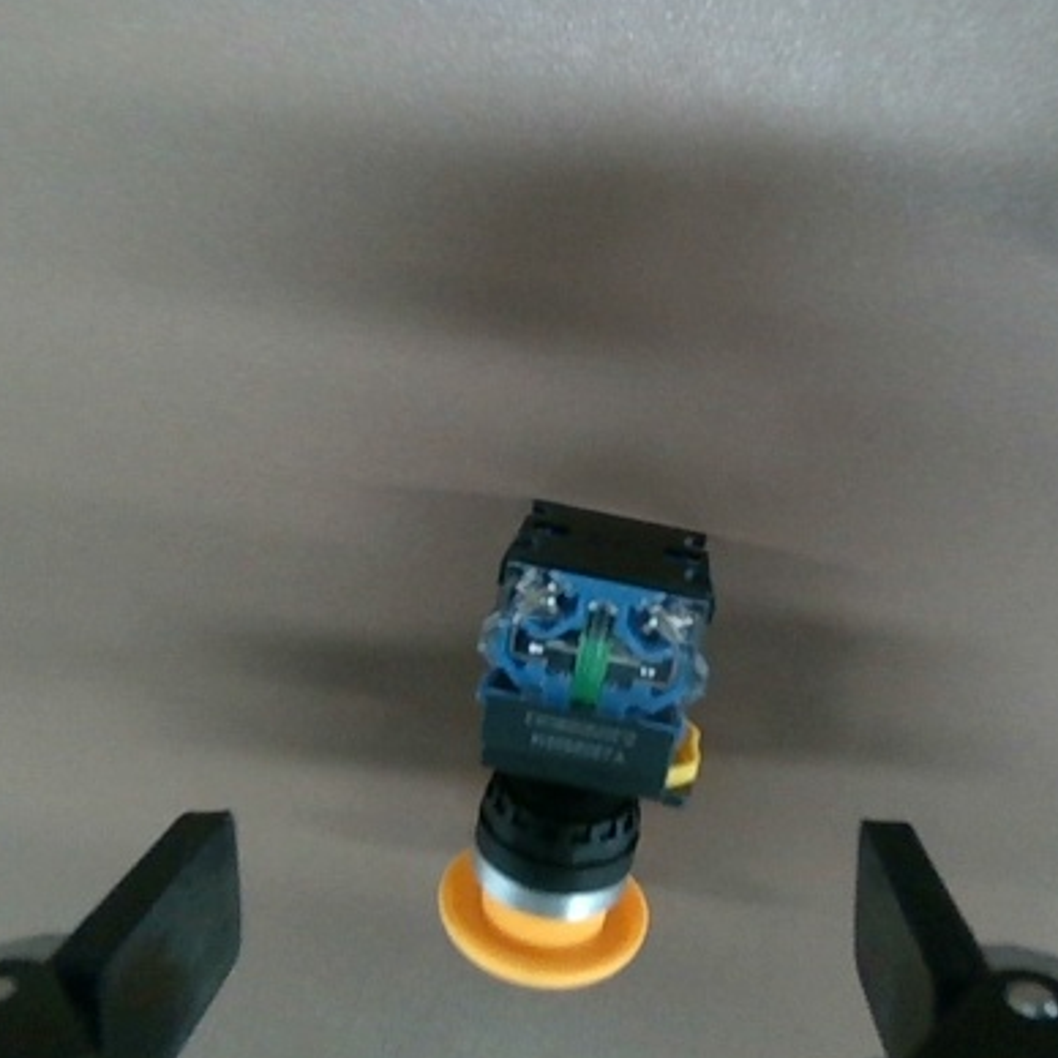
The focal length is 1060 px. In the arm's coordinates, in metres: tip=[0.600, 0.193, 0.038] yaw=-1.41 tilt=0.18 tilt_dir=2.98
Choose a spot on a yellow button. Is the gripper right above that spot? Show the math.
Yellow button: pixel (565, 865)
Where the gripper would land: (564, 795)
Offset right in the picture ≈ 0.000 m
Offset up in the picture ≈ -0.013 m
Picture right, in the arm's axes = (cos(yaw), sin(yaw)) = (cos(-1.41), sin(-1.41)) = (0.160, -0.987)
Picture up, in the arm's axes = (-sin(yaw), cos(yaw)) = (0.987, 0.160)
Move = offset right × picture right + offset up × picture up = 0.000 × (0.160, -0.987) + (-0.013) × (0.987, 0.160) = (-0.013, -0.002) m
Target = tip + move = (0.600, 0.193) + (-0.013, -0.002) = (0.587, 0.191) m
Length of the move = √((-0.013)² + (-0.002)²) = 0.013 m
Lined up (within 0.02 m)? 0.013 < 0.02, so yes
